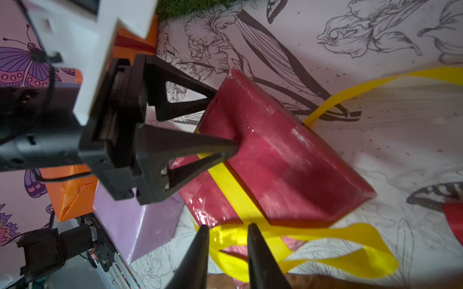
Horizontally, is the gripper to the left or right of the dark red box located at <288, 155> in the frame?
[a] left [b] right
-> a
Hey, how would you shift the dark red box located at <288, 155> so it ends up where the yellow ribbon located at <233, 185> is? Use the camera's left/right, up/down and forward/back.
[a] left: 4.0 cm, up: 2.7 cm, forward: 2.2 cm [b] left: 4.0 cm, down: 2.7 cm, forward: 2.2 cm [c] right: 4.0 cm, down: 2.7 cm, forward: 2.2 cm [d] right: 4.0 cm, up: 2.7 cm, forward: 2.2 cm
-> b
